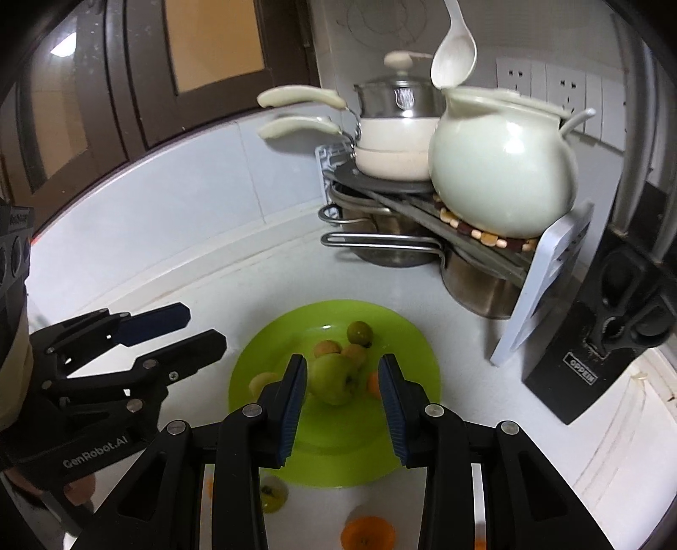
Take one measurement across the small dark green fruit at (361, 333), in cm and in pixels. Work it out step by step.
Actual span ≈ 2.9 cm
Edge pixels: (347, 329), (372, 337)
Span in the image = √((372 - 347)² + (337 - 329)²) = 26 px
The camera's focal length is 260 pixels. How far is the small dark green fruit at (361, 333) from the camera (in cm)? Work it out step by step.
Depth = focal length × actual span / span in the image = 260 × 2.9 / 26 = 29.0 cm
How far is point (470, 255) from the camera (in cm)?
26.0
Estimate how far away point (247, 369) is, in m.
0.268
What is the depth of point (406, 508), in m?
0.158
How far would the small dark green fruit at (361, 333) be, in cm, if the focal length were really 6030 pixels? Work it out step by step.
Depth = focal length × actual span / span in the image = 6030 × 2.9 / 26 = 672.6 cm
